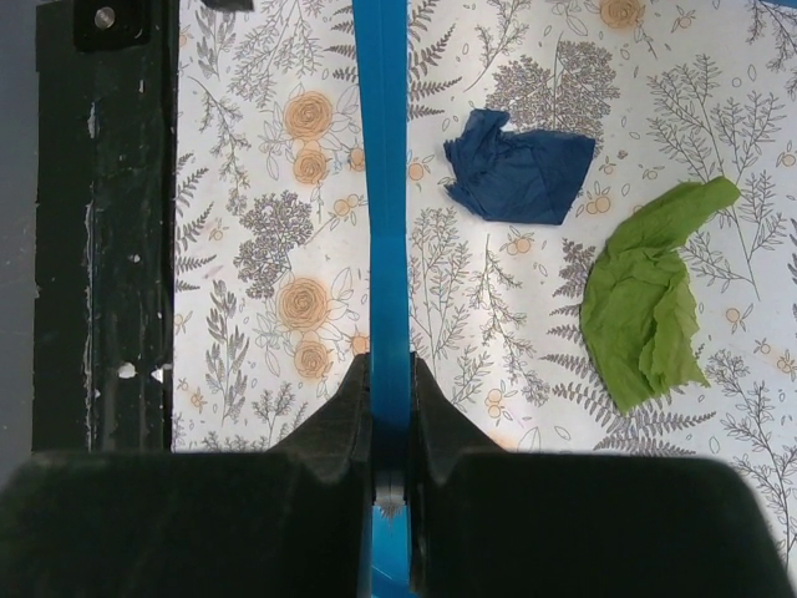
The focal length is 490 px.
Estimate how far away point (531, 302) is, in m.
0.335
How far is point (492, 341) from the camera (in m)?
0.337
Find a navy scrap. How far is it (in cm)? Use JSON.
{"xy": [517, 175], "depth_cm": 33.3}
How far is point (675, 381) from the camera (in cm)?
30.3
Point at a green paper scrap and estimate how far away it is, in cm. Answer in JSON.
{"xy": [646, 299], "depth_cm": 31.0}
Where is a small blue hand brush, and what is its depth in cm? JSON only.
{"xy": [380, 187], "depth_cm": 8.6}
